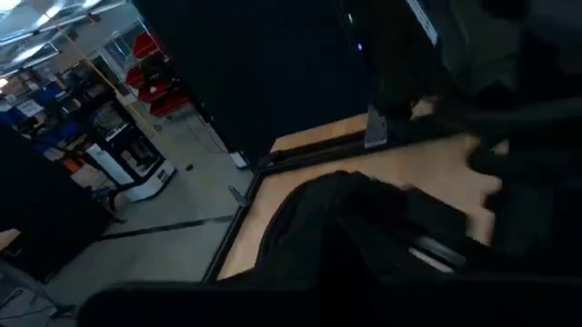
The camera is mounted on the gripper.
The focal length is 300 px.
- Which one is more distant from the lens: the spot at (149, 90) or the spot at (204, 26)?
- The spot at (149, 90)
- Which of the spot at (113, 179) or the spot at (152, 255) is the shorter distance from the camera?
- The spot at (152, 255)
- Between the spot at (121, 210) and the spot at (435, 194), which is at greater depth?
- The spot at (121, 210)
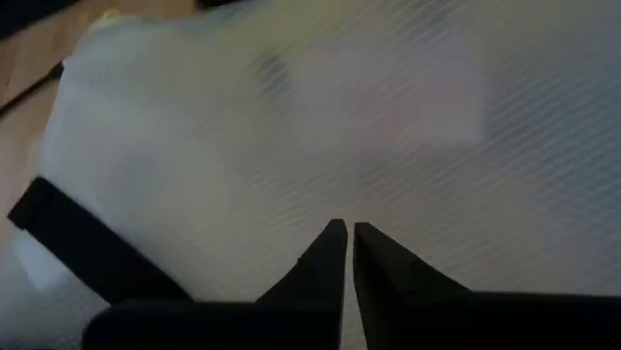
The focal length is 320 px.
- Which one is more distant from the lens: the spot at (339, 226) or the spot at (11, 205)?
- The spot at (11, 205)
- Which of the spot at (44, 112) or the spot at (406, 259) is the shorter distance from the camera?
- The spot at (406, 259)
- Between the spot at (399, 273) and the spot at (14, 37), which is at greater depth?
- The spot at (14, 37)
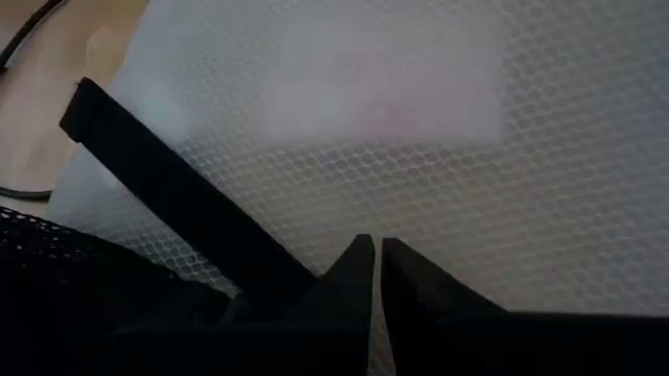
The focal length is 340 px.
- Which one is more distant from the lens: the spot at (580, 159) or the spot at (351, 292)?
- The spot at (580, 159)
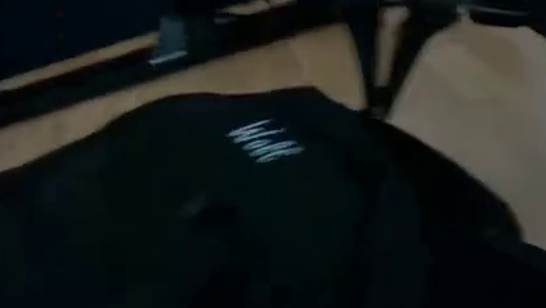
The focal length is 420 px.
- Which one is more distant from the lens: the spot at (417, 0) or the spot at (285, 71)?
- The spot at (285, 71)
